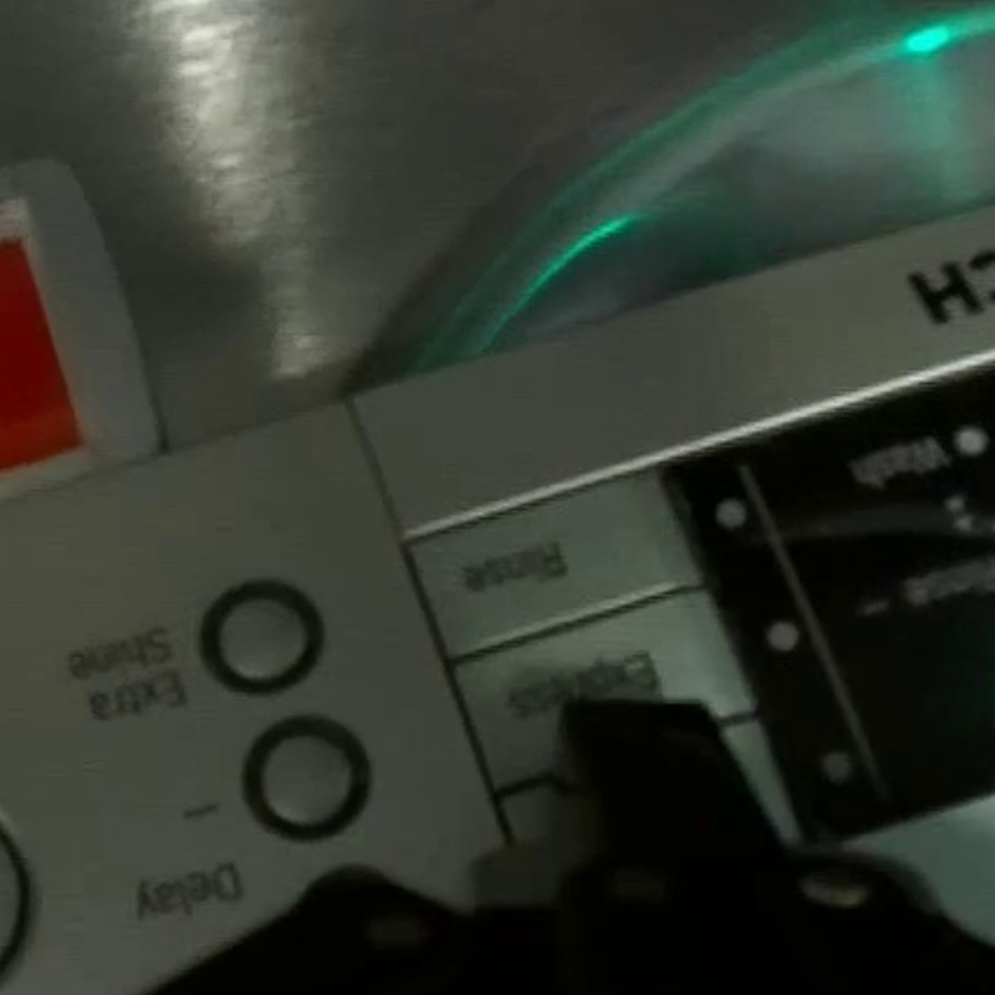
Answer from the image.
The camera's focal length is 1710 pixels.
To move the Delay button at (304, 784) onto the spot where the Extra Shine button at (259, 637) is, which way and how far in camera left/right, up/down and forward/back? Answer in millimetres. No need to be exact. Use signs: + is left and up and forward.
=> [5, 15, 6]
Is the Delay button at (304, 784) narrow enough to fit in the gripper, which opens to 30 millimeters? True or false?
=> True.
